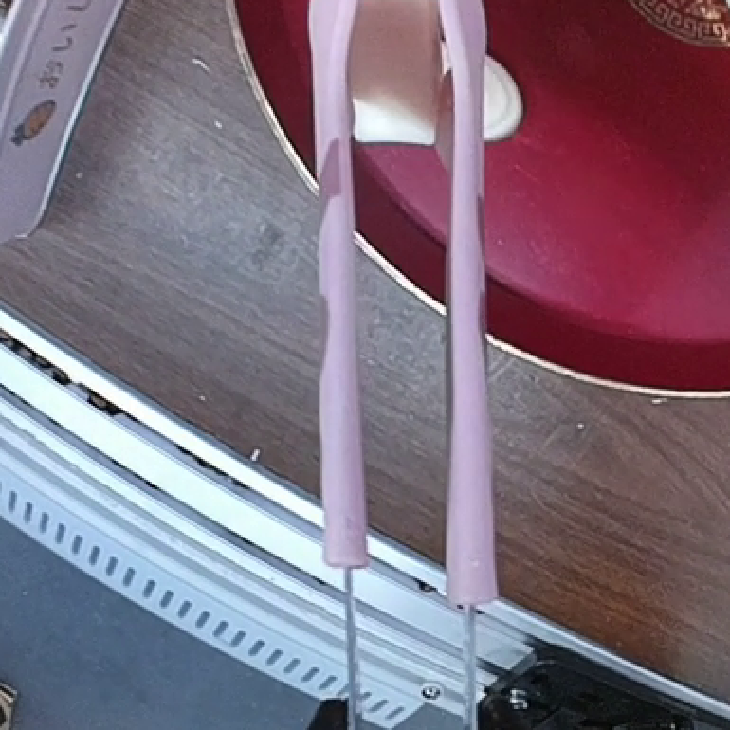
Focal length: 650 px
With +z pointing forward from the camera, does the perforated metal rail @ (74, 501) have the greater z coordinate compared with the lilac label @ (55, 44)?
Yes.
Were both items moved onto the same ray from the camera without changing their distances, which would be the occluded one, the lilac label @ (55, 44) or the perforated metal rail @ (74, 501)?
The perforated metal rail.
